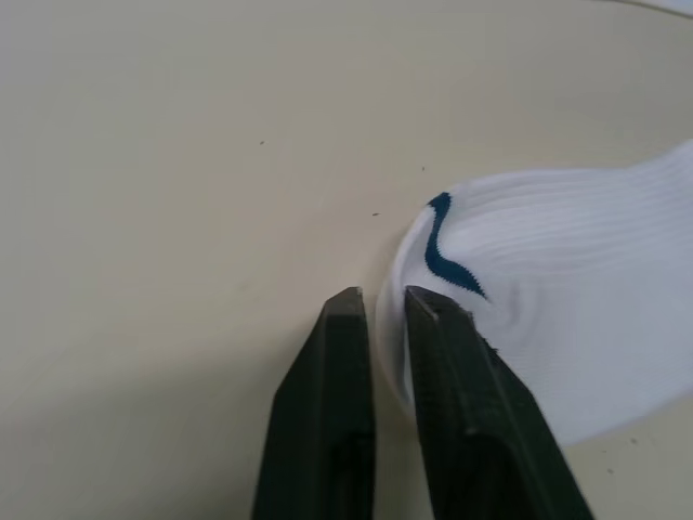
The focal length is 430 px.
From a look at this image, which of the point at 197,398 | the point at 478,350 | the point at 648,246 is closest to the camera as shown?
the point at 478,350

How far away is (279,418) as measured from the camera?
6.4 centimetres

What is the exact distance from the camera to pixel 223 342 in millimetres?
102

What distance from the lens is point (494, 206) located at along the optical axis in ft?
0.41

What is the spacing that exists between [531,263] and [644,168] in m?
0.07

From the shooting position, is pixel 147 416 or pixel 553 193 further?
pixel 553 193

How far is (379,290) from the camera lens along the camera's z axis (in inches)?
4.35

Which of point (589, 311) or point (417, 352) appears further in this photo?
point (589, 311)

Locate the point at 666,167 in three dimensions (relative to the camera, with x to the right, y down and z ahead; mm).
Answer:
(109, -31, 144)

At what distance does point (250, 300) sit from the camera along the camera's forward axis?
4.26 inches

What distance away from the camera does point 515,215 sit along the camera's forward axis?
0.13m

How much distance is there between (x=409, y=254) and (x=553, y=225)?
4.8 cm

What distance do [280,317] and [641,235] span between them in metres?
0.11

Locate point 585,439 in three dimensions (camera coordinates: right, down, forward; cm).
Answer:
(5.6, 4.3, 10.0)

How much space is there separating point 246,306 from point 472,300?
57mm

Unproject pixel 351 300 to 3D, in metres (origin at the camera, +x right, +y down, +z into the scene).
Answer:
(0.001, 0.008, 0.087)

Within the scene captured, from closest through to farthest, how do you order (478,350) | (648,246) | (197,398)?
1. (478,350)
2. (197,398)
3. (648,246)

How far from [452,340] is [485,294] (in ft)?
0.15

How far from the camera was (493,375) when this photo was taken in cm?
6.7

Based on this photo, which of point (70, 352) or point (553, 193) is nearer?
point (70, 352)

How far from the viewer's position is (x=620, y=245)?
0.425 ft

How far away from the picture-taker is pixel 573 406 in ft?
0.33

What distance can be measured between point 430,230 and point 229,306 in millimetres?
56
